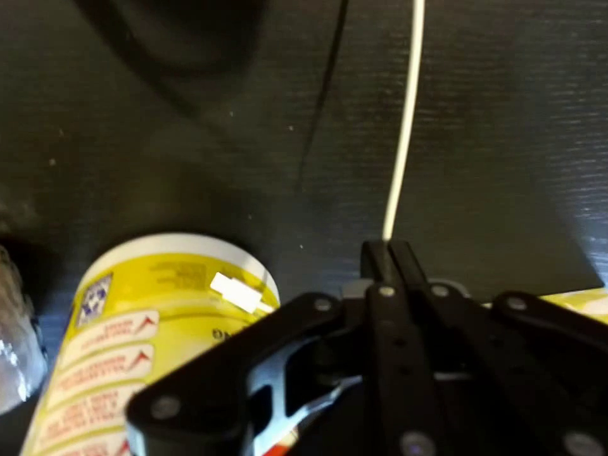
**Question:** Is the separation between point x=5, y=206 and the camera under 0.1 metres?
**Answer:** nope

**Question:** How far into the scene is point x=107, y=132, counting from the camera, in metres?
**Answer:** Depth: 0.195 metres.

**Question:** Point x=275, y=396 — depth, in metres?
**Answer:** About 0.108 metres from the camera.

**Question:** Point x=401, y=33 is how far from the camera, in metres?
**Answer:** It's about 0.187 metres away.

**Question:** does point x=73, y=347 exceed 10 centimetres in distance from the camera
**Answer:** yep

